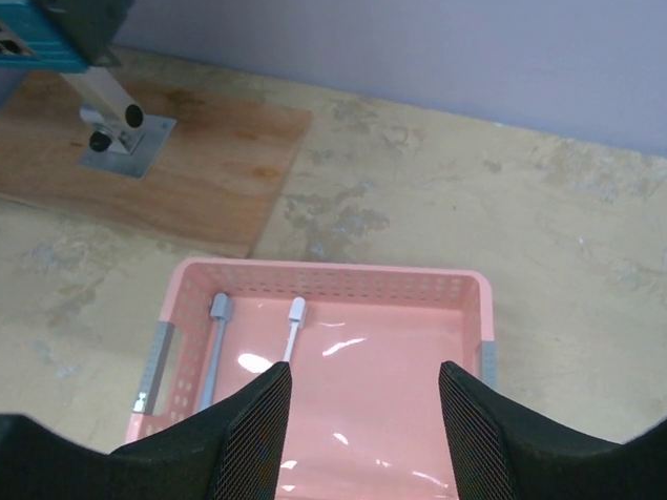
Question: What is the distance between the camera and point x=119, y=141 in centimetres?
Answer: It's 58.4 centimeters away.

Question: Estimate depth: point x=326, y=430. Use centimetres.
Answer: Somewhere near 43.8 centimeters.

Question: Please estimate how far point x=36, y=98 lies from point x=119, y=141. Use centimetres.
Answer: Best guess: 21.1 centimeters.

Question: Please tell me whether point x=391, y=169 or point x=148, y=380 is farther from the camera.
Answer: My answer is point x=391, y=169.

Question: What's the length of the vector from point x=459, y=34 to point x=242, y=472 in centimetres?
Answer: ~52.2 centimeters

